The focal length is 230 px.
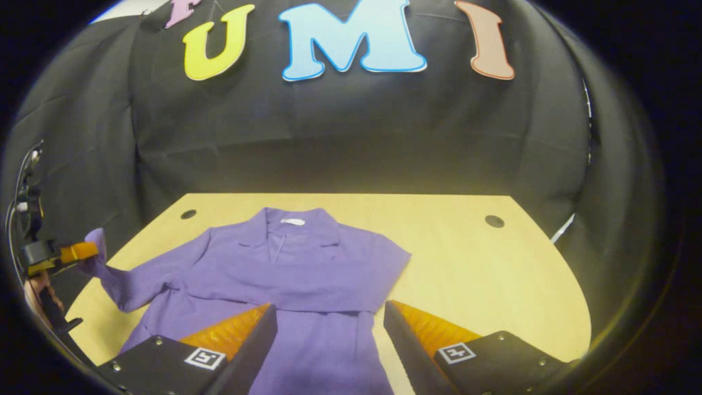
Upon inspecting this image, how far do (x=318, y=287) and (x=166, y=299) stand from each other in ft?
0.91

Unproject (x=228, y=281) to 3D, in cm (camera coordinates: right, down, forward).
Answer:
(-19.9, 15.7, 29.6)

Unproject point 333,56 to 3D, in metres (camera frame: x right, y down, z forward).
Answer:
(-0.029, -0.379, 0.419)

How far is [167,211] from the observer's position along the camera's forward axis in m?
0.54

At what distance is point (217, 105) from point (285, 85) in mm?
234

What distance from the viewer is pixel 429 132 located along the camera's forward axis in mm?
489

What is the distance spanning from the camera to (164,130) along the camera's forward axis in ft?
1.85

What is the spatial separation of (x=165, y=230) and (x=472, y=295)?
2.371 ft

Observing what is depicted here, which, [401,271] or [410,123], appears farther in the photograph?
[410,123]

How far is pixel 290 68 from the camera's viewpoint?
0.45 meters

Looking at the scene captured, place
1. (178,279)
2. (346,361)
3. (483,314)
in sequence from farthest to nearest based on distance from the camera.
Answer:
(178,279)
(483,314)
(346,361)

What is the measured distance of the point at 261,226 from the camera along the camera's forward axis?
0.44 m

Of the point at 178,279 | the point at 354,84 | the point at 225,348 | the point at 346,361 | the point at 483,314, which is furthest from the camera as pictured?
the point at 354,84

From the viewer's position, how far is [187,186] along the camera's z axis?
67.1 cm

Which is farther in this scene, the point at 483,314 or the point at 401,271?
the point at 401,271

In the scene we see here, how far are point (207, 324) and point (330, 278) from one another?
0.688ft

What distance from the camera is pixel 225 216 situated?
506 mm

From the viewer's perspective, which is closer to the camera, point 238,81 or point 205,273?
point 205,273

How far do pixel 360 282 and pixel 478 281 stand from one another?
0.647ft

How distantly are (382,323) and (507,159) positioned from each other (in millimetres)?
551

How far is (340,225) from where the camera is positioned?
1.417ft

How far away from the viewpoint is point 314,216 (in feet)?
1.52

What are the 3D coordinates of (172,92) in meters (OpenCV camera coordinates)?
(-0.604, -0.437, 0.490)
